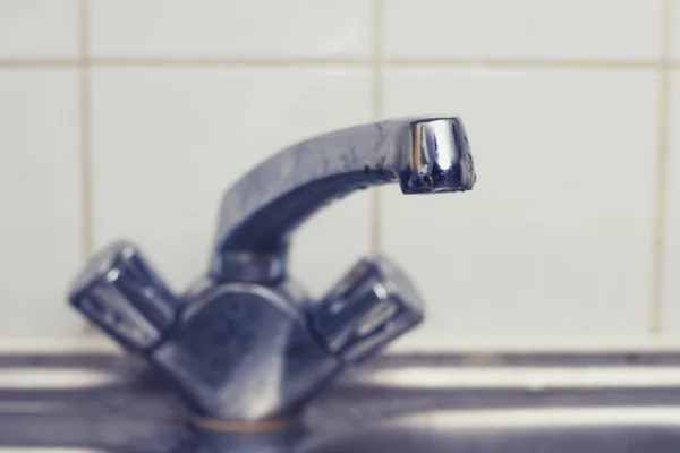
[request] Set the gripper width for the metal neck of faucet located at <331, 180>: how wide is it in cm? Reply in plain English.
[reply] It's about 2.8 cm across.
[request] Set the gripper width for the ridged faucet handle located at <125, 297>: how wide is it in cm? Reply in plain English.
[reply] It's about 5.1 cm across.
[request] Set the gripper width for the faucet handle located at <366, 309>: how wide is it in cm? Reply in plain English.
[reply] It's about 5.1 cm across.
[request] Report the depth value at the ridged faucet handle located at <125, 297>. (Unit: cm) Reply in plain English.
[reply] 53.8 cm from the camera.
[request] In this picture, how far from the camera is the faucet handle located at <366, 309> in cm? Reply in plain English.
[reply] I'd estimate 53.9 cm.
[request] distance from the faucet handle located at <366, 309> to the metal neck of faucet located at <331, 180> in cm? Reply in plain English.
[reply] Estimated: 8.5 cm.
